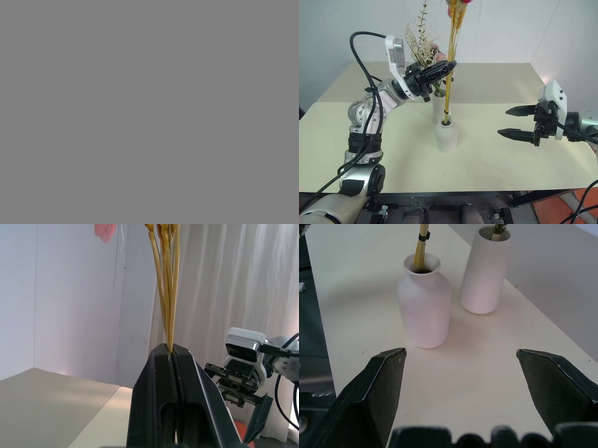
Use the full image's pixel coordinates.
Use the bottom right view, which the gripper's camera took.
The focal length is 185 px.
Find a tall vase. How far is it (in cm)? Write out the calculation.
Location: (483, 270)
Edges: (467, 263), (505, 272)
Apparent span = √((505 − 467)² + (272 − 263)²) = 39 px
Physical span ≈ 6.8 cm
Depth = focal length × physical span / apparent span = 185 × 6.8 / 39 = 32.3 cm
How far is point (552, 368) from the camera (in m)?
0.074
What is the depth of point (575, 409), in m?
0.062
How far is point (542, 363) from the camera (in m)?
0.080
